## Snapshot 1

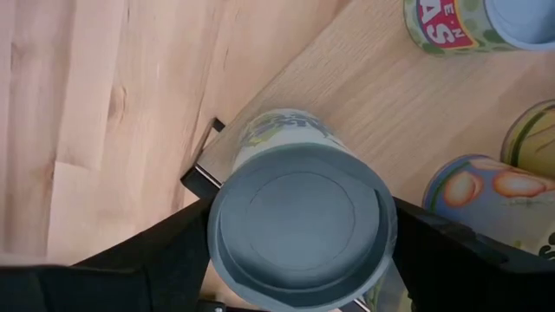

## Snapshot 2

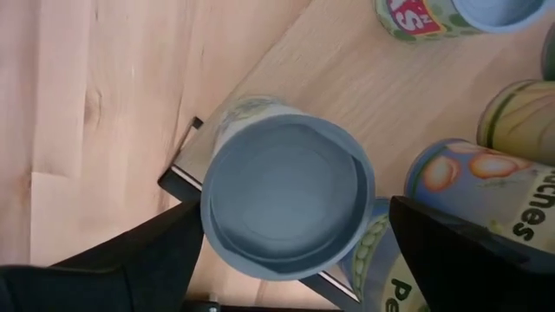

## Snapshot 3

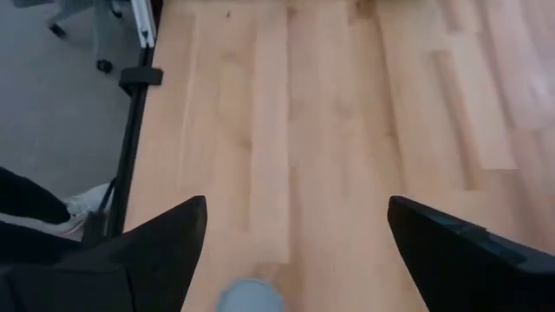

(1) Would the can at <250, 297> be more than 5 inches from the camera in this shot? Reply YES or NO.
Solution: YES
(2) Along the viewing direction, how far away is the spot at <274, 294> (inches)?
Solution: The distance from the camera to the spot at <274, 294> is 9.9 inches.
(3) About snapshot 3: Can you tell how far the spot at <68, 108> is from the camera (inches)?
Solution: Along the camera's viewing axis, the spot at <68, 108> is 54.1 inches out.
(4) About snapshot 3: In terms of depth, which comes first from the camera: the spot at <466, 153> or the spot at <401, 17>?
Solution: Of the spot at <466, 153> and the spot at <401, 17>, the shallower in depth is the spot at <466, 153>.
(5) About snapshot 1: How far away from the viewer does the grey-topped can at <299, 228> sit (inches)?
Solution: The estimated depth of the grey-topped can at <299, 228> from the camera is 3.9 inches.
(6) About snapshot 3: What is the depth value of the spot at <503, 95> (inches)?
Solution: From the lens, the spot at <503, 95> is about 14.4 inches away.
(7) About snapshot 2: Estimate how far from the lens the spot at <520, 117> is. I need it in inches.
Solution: Seen from the camera, the spot at <520, 117> lies at a depth of 7.1 inches.
